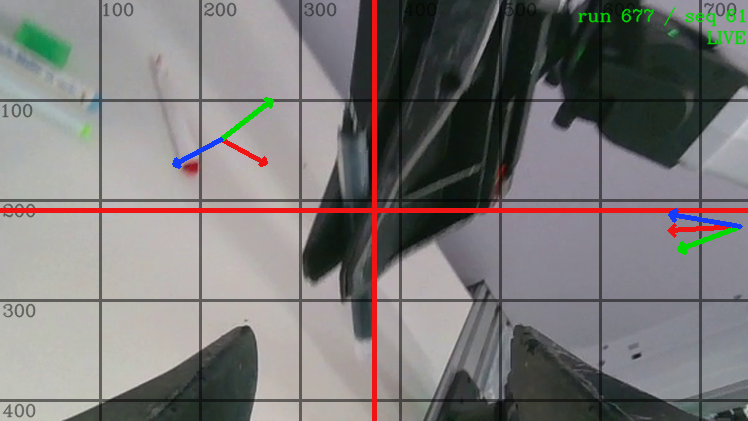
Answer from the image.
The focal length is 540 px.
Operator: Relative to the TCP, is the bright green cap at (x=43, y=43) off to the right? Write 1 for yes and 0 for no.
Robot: 0
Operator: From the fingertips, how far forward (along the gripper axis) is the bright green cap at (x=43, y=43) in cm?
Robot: It's 26.8 centimetres.
